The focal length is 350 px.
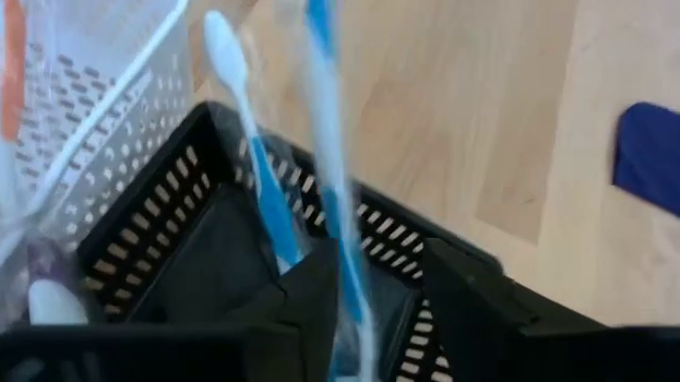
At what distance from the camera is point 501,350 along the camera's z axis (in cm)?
6.1

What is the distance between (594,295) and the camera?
0.227 m

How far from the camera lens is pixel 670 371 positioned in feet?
0.113

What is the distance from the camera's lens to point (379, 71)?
242 mm

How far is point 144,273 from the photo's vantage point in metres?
0.159

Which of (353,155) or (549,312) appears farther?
(353,155)

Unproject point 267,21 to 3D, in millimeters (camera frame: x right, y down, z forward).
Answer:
(-48, -113, 234)

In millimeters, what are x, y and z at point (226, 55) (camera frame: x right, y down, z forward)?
(-46, -55, 143)

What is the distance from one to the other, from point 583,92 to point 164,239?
12.61 inches

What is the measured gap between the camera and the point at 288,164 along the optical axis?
15.5 centimetres

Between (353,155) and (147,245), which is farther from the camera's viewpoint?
(353,155)

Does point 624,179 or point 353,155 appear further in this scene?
point 624,179

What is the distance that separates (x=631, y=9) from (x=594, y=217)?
0.232 metres

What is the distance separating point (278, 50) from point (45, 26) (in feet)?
0.402

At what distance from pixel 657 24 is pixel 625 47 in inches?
2.38

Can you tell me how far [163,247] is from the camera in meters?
0.164

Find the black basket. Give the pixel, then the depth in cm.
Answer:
(159, 245), 16.2 cm

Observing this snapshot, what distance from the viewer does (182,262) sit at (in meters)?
0.173
